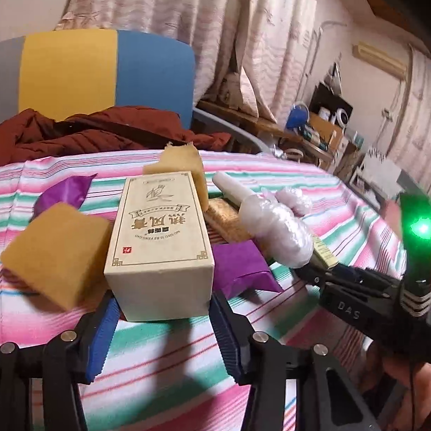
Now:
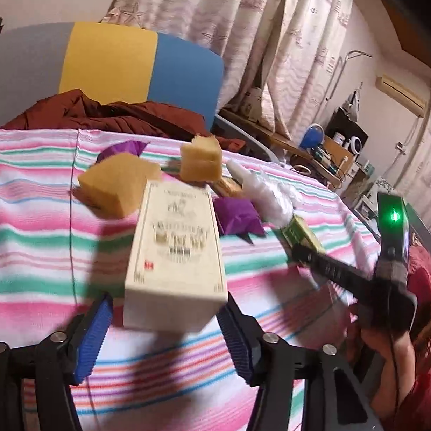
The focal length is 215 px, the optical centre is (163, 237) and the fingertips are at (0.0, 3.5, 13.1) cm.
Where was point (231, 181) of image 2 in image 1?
[222, 203]
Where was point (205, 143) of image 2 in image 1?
[179, 158]
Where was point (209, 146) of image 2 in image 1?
[184, 161]
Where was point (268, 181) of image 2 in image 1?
[273, 203]
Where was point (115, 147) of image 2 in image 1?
[53, 191]
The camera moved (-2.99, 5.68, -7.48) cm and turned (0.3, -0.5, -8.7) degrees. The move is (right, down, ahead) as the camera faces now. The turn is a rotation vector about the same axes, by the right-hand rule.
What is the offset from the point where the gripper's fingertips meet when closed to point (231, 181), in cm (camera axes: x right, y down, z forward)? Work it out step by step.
In image 1: (222, 203)
Lens distortion: too large to triangulate
Estimated depth ≈ 29.1 cm
Right of the camera ≈ 9.7 cm
Down from the camera ≈ -8.0 cm
Offset = (right, down, depth) - fingertips = (9.7, -8.0, 29.1) - (0.0, 3.5, 13.1) = (9.7, -11.5, 16.0) cm
Would closing now pinch that exact spot? no
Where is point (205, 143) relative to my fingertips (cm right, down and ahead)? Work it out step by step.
In image 1: (179, 158)
Lens distortion: too large to triangulate
Estimated depth ≈ 27.7 cm
Right of the camera ≈ 5.8 cm
Down from the camera ≈ -13.1 cm
Offset = (right, down, depth) - fingertips = (5.8, -13.1, 27.7) - (0.0, 3.5, 13.1) = (5.8, -16.6, 14.6) cm
Would closing now pinch that exact spot? no
